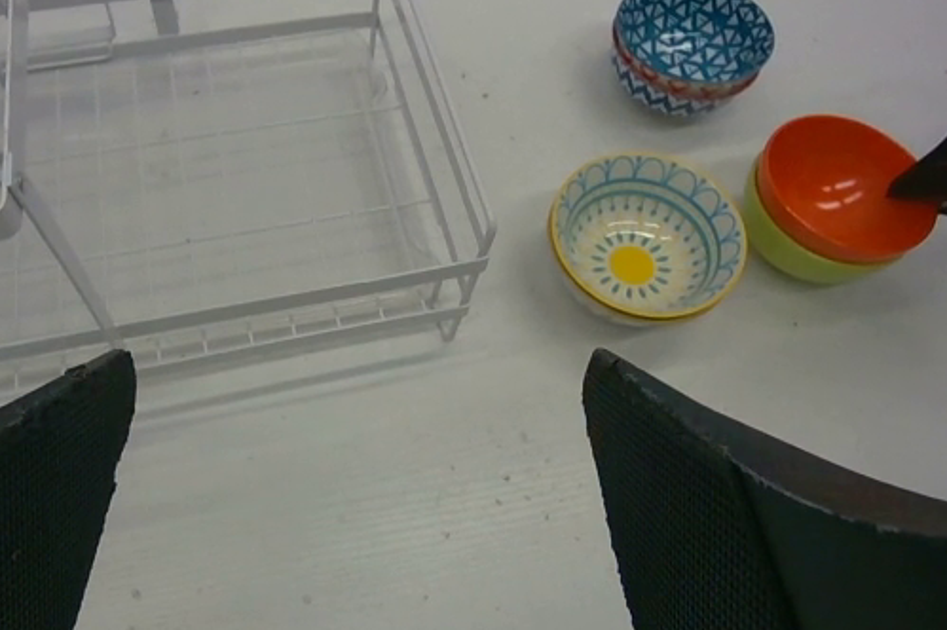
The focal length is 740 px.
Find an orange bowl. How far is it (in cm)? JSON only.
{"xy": [828, 167], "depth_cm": 51.7}
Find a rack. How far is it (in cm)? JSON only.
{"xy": [241, 183], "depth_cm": 53.8}
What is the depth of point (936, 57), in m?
0.659
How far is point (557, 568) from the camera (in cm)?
41.8
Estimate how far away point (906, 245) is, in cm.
46.7
